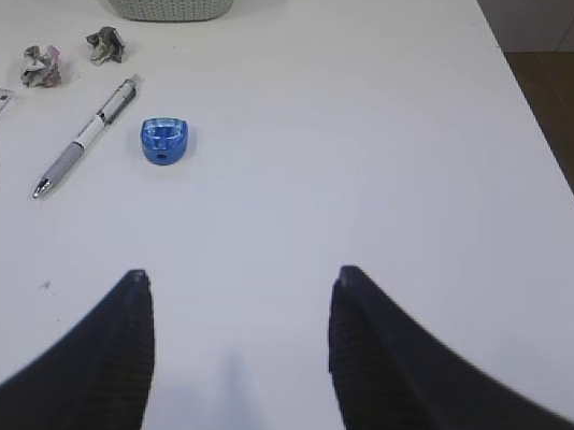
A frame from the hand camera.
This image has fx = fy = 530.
Prompt: the blue plastic pencil sharpener broader than 0.63 inches
Response: Yes.

Prompt: Need depth of the grey-barrelled pen from the camera. Answer in inches. Leave out the unit.
Response: 16.9

Prompt: Tell me the distance from the viewpoint to the blue plastic pencil sharpener. Answer in inches. Leave out the unit.
Response: 16.4

